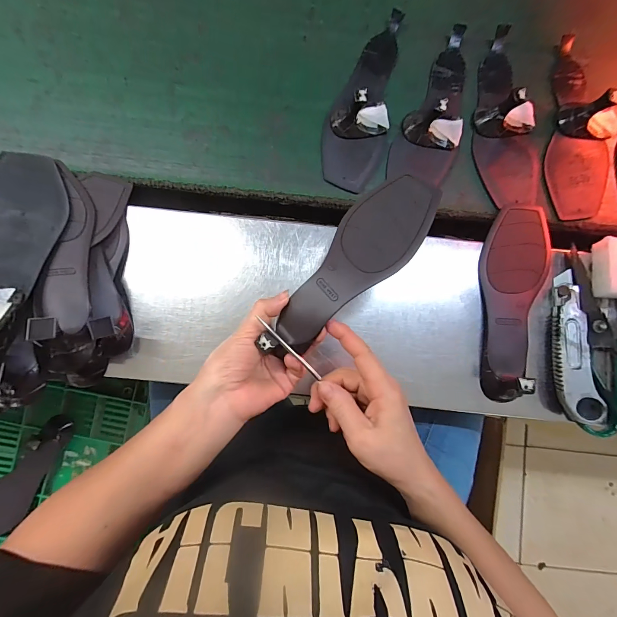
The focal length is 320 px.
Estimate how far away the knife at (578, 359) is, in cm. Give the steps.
Edge pixels: (559, 273), (596, 430)
Real span across the line of sight: about 17.4 cm
Span in the image = sqrt((596 - 559)^2 + (430 - 273)^2) = 161 px
Distance from the camera = focal length * real span / span in the image = 320 * 17.4 / 161 = 34.6 cm
